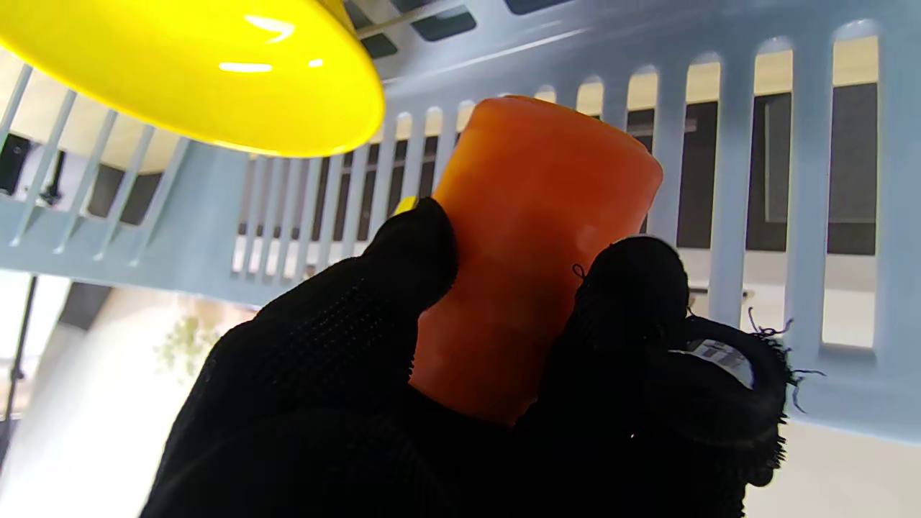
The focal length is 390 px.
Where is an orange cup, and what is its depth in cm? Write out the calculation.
Position in the image: (551, 180)
Opposite edges: (442, 404), (583, 114)
Size in pixels = √((583 - 442)² + (404 - 114)²) = 322 px
Real size ≈ 8.7 cm
Distance from the camera = focal length · real size / size in pixels = 390 · 8.7 / 322 = 10.5 cm
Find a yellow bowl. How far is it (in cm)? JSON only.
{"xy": [241, 73], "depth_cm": 19.6}
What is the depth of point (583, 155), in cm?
10.3
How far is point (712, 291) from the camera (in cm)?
13.2
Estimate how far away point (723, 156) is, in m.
0.14
